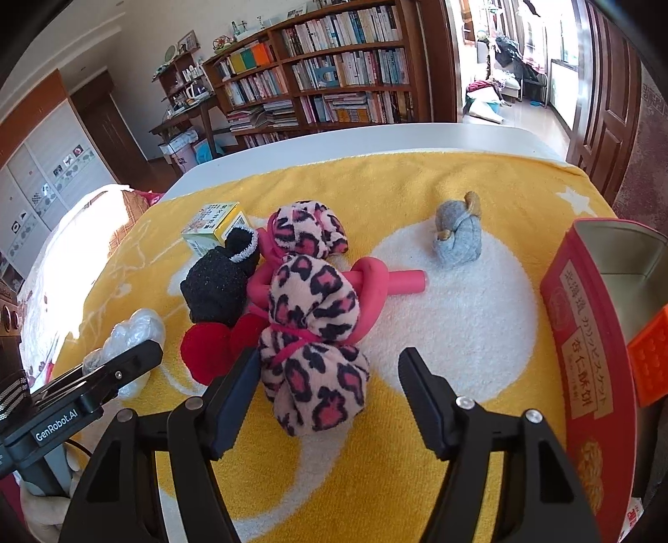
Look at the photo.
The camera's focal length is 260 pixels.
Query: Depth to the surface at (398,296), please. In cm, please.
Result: In this image, the depth of the surface at (398,296) is roughly 16.9 centimetres.
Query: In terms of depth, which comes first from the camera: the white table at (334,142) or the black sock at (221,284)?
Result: The white table at (334,142) and the black sock at (221,284) differ in depth, and the closer of them is the black sock.
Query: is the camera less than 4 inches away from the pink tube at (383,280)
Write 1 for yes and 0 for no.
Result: 0
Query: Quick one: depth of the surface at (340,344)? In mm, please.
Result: The camera is separated from the surface at (340,344) by 131 millimetres.
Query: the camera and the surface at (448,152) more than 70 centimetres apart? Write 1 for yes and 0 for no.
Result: 0
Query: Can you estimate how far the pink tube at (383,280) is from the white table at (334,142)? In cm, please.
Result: In the real scene, the white table at (334,142) and the pink tube at (383,280) are separated by 33.4 centimetres, point to point.
